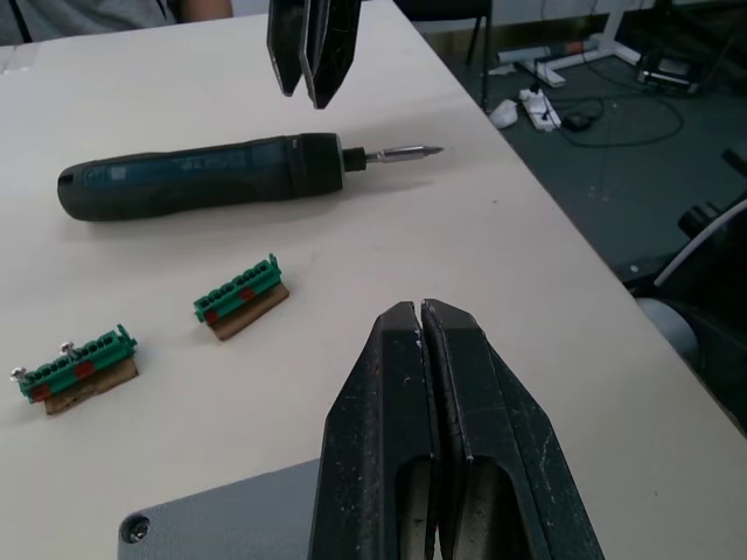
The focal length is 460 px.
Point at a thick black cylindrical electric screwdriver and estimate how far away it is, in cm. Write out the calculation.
Position in the image: (284, 168)
Endpoints: (58, 196), (438, 148)
Apparent size = sqrt((438 - 58)**2 + (196 - 148)**2) = 383 px
Real size ~ 24.3 cm
Depth = focal length * real size / apparent size = 460 * 24.3 / 383 = 29.2 cm
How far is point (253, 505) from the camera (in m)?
0.13
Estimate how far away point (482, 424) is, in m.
0.06
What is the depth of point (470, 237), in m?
0.28
